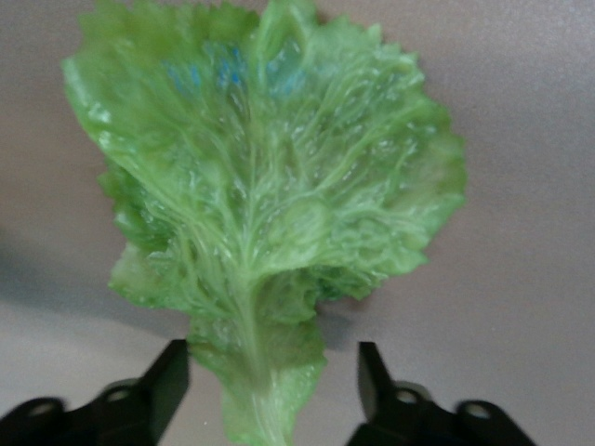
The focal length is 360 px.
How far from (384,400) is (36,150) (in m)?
0.146

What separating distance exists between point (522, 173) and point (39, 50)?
156 mm

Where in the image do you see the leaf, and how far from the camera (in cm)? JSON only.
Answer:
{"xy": [260, 204], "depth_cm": 10.7}

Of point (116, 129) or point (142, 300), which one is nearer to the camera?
point (116, 129)

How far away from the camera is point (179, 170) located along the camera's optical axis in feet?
0.327

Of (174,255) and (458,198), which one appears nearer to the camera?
(458,198)

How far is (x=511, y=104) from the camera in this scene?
10.5 cm

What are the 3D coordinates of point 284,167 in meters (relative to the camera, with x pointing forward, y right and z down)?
(0.103, -0.004, -0.016)

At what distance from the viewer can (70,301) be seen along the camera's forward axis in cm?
16.7

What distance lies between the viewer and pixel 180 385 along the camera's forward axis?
0.146m

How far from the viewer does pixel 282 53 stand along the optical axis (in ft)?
0.299

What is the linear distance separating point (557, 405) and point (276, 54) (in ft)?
0.678

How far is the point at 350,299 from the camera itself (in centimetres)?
15.0

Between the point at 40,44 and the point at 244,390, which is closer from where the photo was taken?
the point at 40,44

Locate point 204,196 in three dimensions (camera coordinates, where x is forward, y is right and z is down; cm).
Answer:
(10.4, -2.7, -0.8)

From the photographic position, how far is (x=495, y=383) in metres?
0.171

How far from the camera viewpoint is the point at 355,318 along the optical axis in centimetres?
15.6

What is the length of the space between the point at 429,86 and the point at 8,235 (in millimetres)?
172
